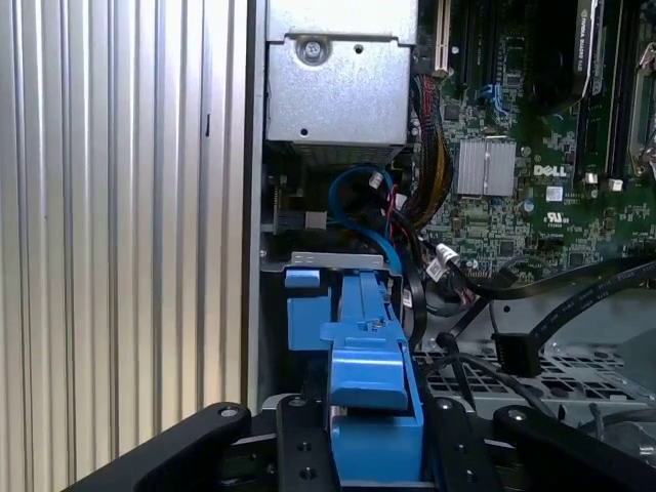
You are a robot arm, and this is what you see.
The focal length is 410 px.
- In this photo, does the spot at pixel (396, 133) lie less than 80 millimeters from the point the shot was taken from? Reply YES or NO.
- NO
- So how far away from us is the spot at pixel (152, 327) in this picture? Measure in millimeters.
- 354 millimeters
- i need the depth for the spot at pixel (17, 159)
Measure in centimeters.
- 34.3 centimeters
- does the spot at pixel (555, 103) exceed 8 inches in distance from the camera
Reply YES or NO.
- YES
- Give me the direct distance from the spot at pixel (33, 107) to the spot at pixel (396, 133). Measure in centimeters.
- 33.0 centimeters
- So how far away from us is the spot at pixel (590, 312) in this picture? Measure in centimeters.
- 34.3 centimeters
